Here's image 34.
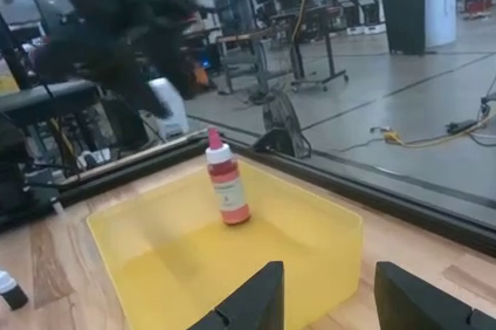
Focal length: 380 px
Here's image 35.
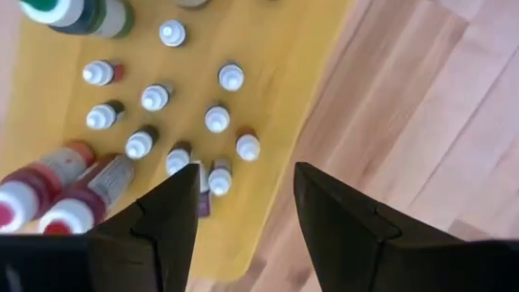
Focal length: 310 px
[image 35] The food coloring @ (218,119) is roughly 1.8 centimeters across.
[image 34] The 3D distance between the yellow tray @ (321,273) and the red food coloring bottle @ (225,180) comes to 20.0 centimeters.
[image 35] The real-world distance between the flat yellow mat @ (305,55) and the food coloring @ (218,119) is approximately 9.1 centimeters.
